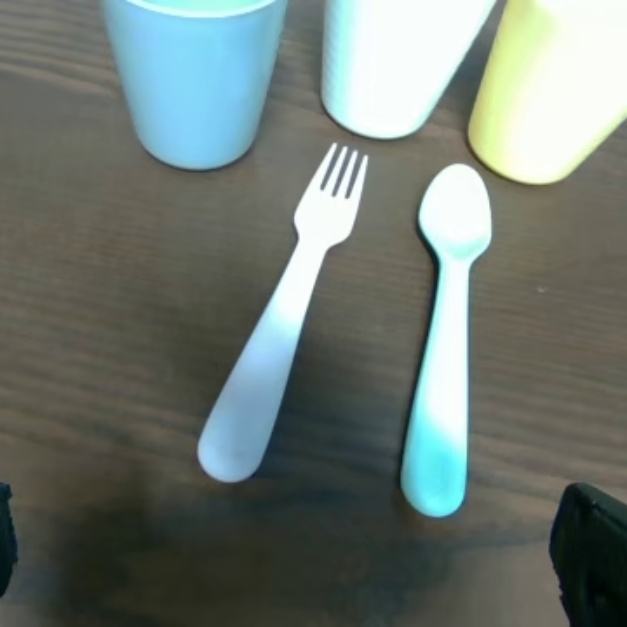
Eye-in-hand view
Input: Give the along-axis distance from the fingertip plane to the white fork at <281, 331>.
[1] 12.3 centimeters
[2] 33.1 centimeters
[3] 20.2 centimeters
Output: [1]
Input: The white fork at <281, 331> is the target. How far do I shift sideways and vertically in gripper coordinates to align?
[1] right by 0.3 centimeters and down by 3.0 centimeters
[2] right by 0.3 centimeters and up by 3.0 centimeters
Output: [1]
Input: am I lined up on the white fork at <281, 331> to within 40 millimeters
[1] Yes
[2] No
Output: [1]
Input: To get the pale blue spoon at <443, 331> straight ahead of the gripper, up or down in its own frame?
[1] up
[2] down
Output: [2]
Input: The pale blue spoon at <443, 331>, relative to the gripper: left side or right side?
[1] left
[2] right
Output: [2]
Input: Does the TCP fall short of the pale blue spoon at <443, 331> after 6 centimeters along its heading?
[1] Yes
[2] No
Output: [1]
